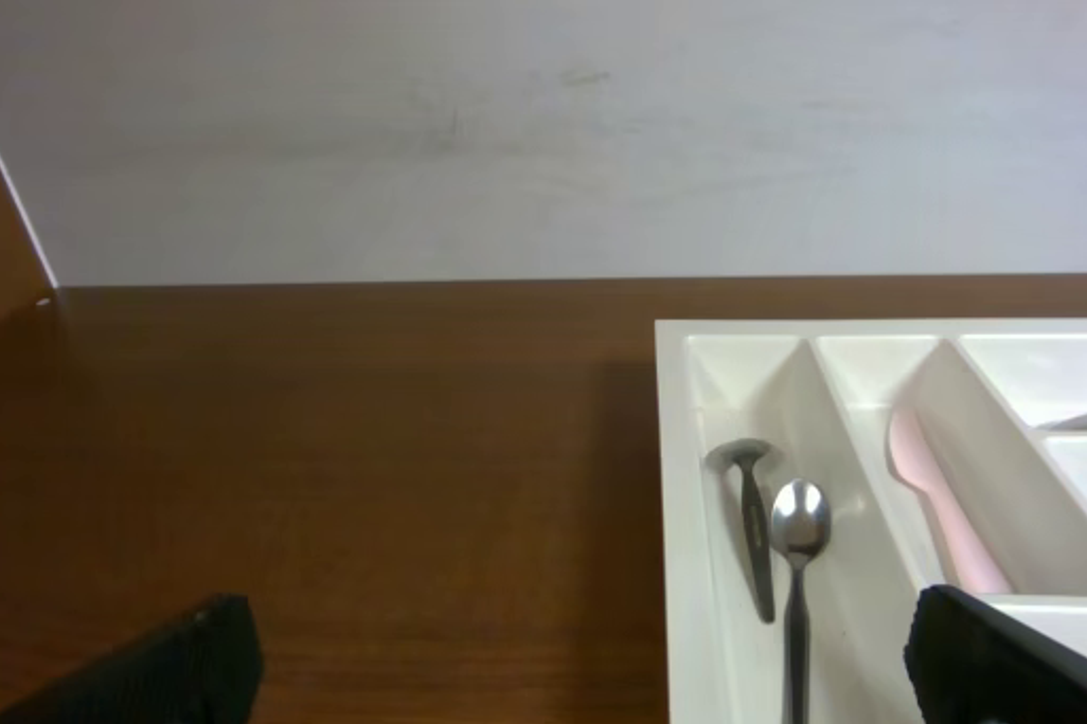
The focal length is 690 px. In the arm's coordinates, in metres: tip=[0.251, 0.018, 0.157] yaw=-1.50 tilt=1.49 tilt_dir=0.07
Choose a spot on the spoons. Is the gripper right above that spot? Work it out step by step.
Spoons: at (799, 517)
Where the gripper would land: below the image
Offset right in the image: about 0.095 m
Offset up in the image: about 0.181 m
Image right, in the arm's axes = (cos(yaw), sin(yaw)) = (cos(-1.50), sin(-1.50)) = (0.071, -0.997)
Image up, in the arm's axes = (-sin(yaw), cos(yaw)) = (0.997, 0.071)
Move = offset right * image right + offset up * image up = 0.095 * (0.071, -0.997) + 0.181 * (0.997, 0.071) = (0.187, -0.082) m
Goal = tip + move = (0.251, 0.018) + (0.187, -0.082) = (0.438, -0.064) m
Distance to move = sqrt(0.187^2 + (-0.082)^2) = 0.204 m
Lined up (within 0.02 m)? 0.204 >= 0.02, so no
